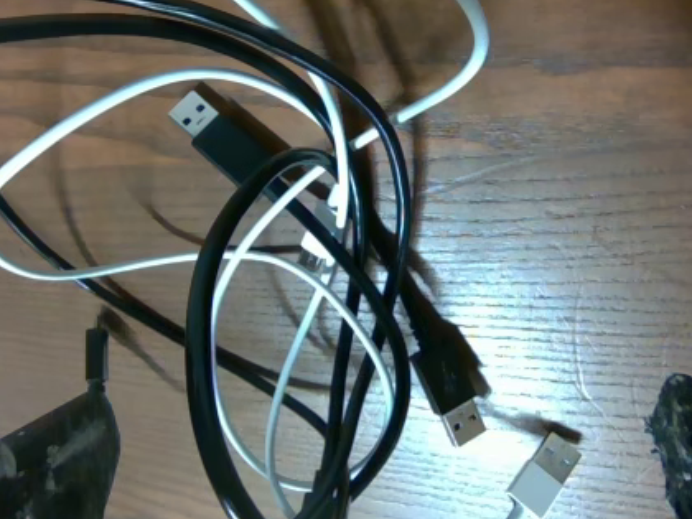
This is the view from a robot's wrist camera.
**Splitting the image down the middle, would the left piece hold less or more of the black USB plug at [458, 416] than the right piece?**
Less.

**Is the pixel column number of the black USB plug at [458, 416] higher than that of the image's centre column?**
Yes.

